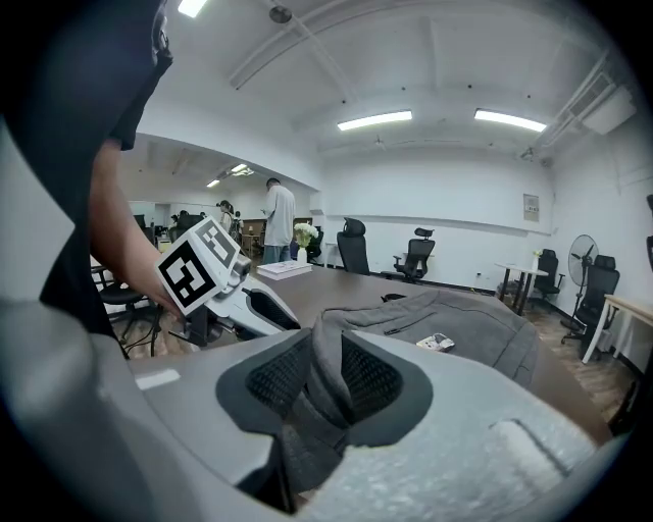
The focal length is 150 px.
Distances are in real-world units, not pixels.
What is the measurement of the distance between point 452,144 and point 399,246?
2.508m

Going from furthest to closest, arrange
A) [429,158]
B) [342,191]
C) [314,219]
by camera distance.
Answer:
[314,219]
[342,191]
[429,158]

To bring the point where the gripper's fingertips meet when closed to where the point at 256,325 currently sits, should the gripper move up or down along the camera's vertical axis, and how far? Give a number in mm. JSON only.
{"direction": "down", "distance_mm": 29}

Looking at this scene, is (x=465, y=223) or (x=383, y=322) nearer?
(x=383, y=322)

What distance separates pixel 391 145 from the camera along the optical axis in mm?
2784

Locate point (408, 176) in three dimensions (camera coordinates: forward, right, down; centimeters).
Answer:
(289.2, 175.8, -171.5)

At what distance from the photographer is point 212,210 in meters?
5.332

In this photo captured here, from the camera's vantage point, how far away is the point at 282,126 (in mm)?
2498

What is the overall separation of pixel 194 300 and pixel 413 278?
2872mm

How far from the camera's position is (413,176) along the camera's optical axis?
2.836 metres

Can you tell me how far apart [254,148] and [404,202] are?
3117mm

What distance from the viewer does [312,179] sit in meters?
3.576

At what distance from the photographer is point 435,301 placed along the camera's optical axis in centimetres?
36.1

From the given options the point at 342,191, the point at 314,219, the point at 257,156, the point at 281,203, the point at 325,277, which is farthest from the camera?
the point at 314,219

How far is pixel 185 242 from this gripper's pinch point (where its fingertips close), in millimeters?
140

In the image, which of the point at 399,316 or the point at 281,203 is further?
the point at 281,203

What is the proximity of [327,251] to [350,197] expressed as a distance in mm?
1529

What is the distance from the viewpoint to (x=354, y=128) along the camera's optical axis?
2.676 m

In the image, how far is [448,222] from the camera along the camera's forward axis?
8.739 ft

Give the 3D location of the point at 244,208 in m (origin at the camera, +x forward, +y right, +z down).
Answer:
(5.272, -3.129, -1.798)

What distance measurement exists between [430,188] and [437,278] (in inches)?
76.54

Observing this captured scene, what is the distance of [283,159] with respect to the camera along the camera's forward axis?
273.1cm

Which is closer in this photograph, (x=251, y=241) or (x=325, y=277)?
(x=325, y=277)

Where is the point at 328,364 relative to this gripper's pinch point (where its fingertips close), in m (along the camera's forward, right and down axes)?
(0.037, 0.008, 0.063)

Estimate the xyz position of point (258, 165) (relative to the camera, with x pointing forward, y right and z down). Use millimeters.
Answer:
(2353, -1207, -1592)

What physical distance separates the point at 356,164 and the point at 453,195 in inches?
90.70

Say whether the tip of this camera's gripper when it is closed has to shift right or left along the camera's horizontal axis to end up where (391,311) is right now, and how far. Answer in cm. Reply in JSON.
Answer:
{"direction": "right", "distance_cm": 15.8}
